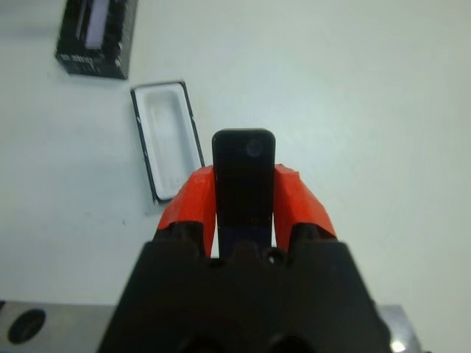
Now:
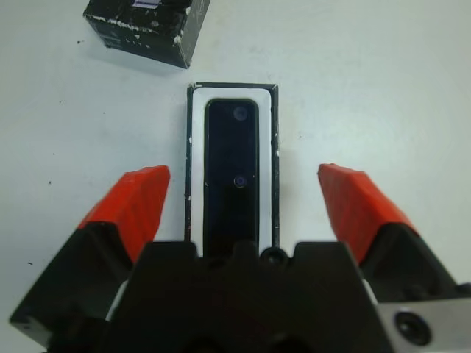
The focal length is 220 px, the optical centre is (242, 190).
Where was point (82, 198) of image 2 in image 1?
[72, 174]
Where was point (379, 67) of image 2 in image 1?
[250, 62]
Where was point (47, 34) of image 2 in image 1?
[22, 71]
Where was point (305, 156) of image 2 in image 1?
[216, 122]
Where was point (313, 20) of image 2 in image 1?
[203, 39]
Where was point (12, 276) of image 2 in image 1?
[29, 238]
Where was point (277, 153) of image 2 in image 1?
[193, 120]
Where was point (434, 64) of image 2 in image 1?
[284, 55]
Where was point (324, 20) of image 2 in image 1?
[210, 39]
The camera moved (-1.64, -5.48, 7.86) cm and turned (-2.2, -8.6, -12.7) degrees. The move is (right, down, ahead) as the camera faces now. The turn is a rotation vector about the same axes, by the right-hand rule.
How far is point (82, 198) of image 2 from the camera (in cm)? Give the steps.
Same point in image 1: (72, 174)
Lens distortion: small
With the camera's turn undone = (72, 174) rotated by (2.2, 8.6, 12.7) degrees = (126, 137)
Parallax in y = 137 - 198 = -61 px
Pixels from centre = 137 - 190 = -53 px
Depth = (focal length · move down - pixels from centre · move ahead) / parallax = (220 · (-5.48) - (-53) · 7.86) / (-61) = (-1205.6 - (-416.58)) / (-61) = -789.02 / (-61) = 12.9 cm
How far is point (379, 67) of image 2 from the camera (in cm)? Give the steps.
Same point in image 1: (250, 62)
Lens distortion: small
With the camera's turn undone = (250, 62) rotated by (2.2, 8.6, 12.7) degrees = (314, 56)
Parallax in x = 314 - 379 = -65 px
Pixels from centre = 314 - 242 = 72 px
Depth = (focal length · move right - pixels from centre · move ahead) / parallax = (220 · (-1.64) - 72 · 7.86) / (-65) = (-360.8 - 565.92) / (-65) = -926.72 / (-65) = 14.3 cm
